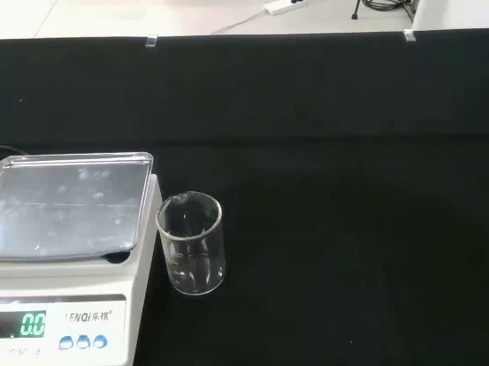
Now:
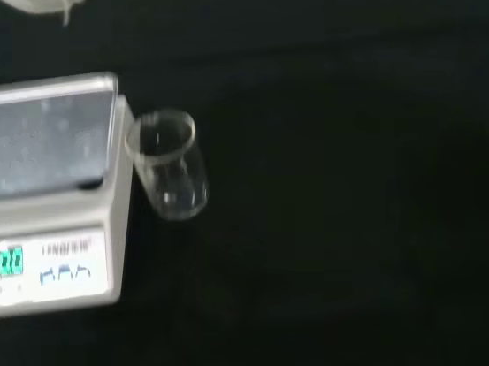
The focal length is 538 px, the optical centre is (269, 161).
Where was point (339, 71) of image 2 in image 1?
[357, 166]
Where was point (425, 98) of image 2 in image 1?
[438, 201]
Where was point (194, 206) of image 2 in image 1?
[209, 284]
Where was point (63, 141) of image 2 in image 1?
[96, 211]
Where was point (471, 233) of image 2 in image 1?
[477, 340]
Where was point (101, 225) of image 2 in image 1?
[123, 296]
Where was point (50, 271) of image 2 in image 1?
[70, 337]
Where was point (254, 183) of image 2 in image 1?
[269, 267]
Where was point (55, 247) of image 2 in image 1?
[77, 314]
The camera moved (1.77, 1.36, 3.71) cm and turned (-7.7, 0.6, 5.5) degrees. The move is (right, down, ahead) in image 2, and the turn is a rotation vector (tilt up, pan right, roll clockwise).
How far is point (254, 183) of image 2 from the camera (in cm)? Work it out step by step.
In image 1: (269, 267)
Lens distortion: small
Corrected for the turn = (269, 267) rotated by (7.7, -0.6, -5.5) degrees = (270, 193)
Disparity in x = 270 - 254 = 16 px
Pixels from centre = 270 - 269 = 1 px
Depth = (focal length * move right - pixels from centre * move ahead) / disparity = (538 * 1.77 - 1 * 3.71) / 16 = (952.26 - 3.71) / 16 = 948.55 / 16 = 59.3 cm
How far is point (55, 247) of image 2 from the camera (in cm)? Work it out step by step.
In image 1: (77, 314)
Lens distortion: small
Corrected for the turn = (77, 314) rotated by (7.7, -0.6, -5.5) degrees = (88, 256)
Disparity in x = 88 - 55 = 33 px
Pixels from centre = 88 - 269 = -181 px
Depth = (focal length * move right - pixels from centre * move ahead) / disparity = (538 * 1.77 - (-181) * 3.71) / 33 = (952.26 - (-671.51)) / 33 = 1623.77 / 33 = 49.2 cm
